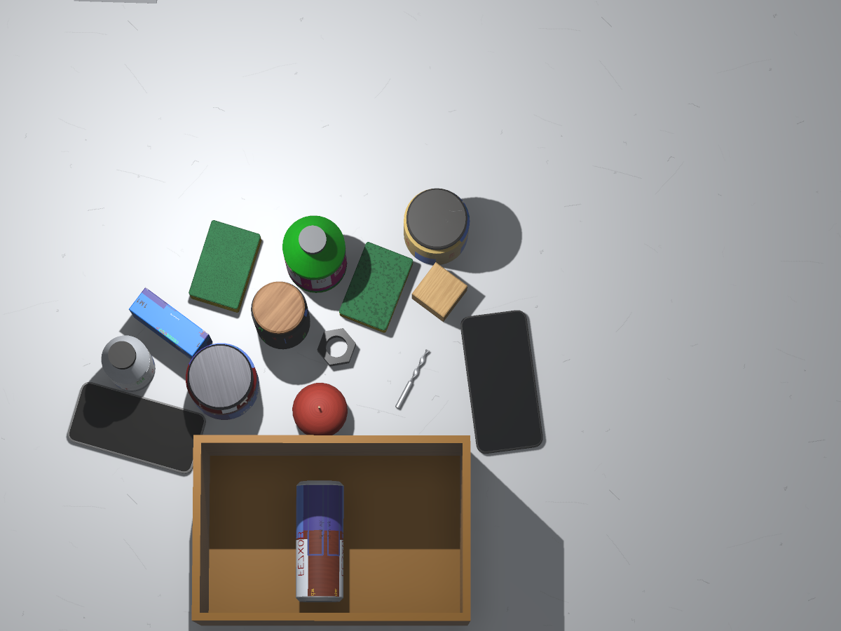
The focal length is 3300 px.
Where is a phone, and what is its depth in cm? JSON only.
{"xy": [501, 381], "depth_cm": 374.9}
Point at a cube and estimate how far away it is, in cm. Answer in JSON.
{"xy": [439, 292], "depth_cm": 372.4}
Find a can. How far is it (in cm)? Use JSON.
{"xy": [319, 541], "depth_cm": 367.7}
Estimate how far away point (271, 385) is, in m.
3.75
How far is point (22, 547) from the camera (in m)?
3.73
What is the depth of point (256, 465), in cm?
374.0
